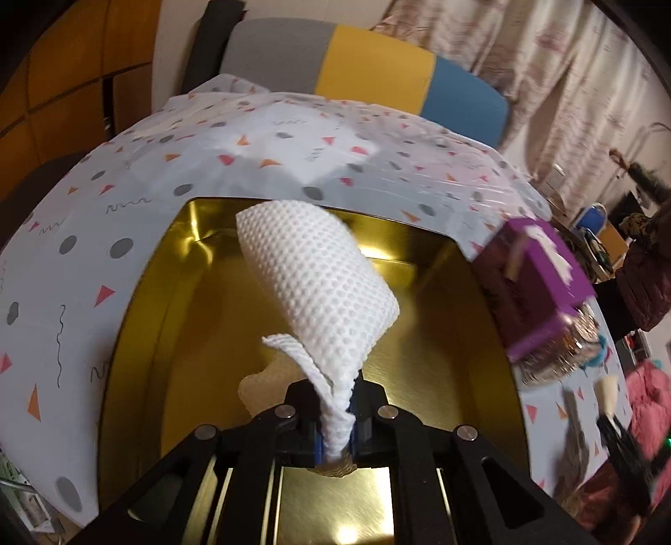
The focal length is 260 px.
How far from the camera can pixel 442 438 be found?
2.57 inches

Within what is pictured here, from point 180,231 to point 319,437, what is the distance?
20.5cm

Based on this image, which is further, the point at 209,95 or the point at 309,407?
the point at 209,95

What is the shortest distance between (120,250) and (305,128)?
1.289ft

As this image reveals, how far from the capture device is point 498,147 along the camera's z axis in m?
0.858

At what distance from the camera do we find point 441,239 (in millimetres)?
256

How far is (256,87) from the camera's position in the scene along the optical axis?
0.642m

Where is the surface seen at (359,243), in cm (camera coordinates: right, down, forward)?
(2.7, -5.0, 26.1)

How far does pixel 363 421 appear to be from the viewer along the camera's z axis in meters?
0.075

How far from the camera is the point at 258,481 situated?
46 mm

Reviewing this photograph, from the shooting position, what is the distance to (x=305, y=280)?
95 millimetres

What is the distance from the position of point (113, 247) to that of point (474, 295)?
379 millimetres

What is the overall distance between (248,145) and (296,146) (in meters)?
0.082

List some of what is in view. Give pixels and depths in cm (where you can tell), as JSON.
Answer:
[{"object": "chair", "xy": [369, 71]}, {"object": "open gold tin", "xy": [474, 336], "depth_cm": 21.1}, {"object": "white dimpled cloth", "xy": [323, 289], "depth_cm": 9.4}, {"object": "purple box", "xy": [541, 281], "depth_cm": 14.9}]

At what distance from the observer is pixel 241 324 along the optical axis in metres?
0.193

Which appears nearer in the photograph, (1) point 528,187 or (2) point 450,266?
(2) point 450,266

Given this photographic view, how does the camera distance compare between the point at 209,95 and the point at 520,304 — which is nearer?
the point at 520,304

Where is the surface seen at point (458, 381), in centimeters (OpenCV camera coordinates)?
(11.7, 8.3, 20.9)
